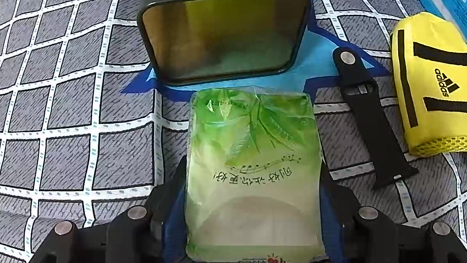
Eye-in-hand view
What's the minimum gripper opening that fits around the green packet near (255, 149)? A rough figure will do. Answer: 5 centimetres
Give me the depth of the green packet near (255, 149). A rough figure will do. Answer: 10 centimetres
